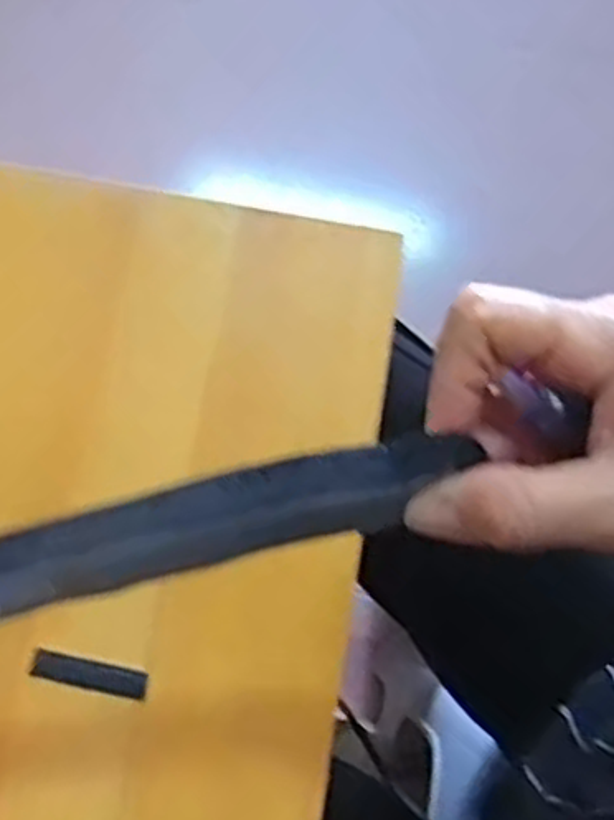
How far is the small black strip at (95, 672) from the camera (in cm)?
37.1
